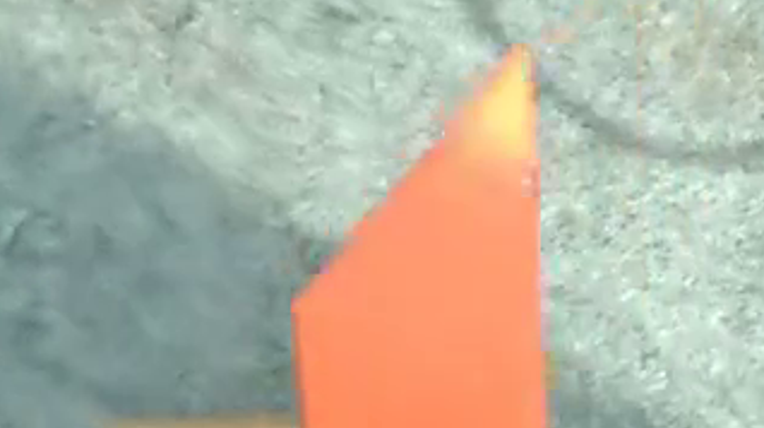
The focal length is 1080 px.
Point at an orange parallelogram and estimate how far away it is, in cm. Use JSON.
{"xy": [421, 395], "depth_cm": 11.4}
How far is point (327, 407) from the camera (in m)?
0.113
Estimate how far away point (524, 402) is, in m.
0.116
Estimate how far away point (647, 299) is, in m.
0.193
